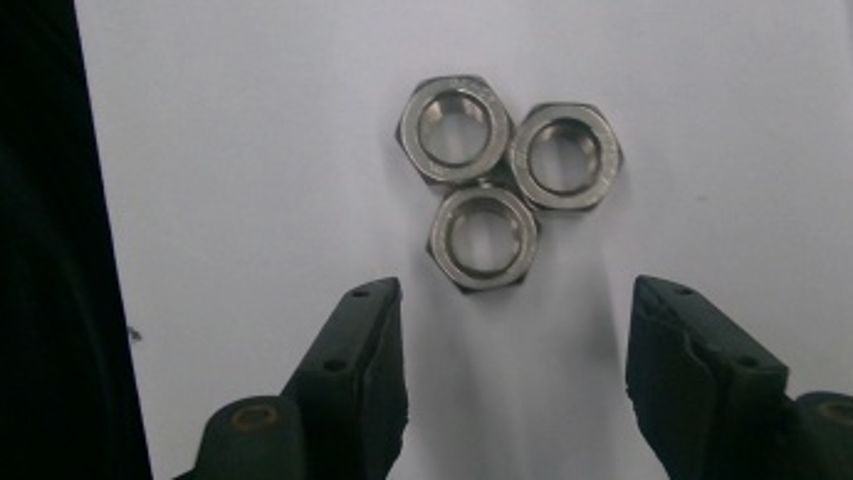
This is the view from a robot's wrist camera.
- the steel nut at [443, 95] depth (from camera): 4.3 inches
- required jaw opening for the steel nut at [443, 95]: 0.8 inches
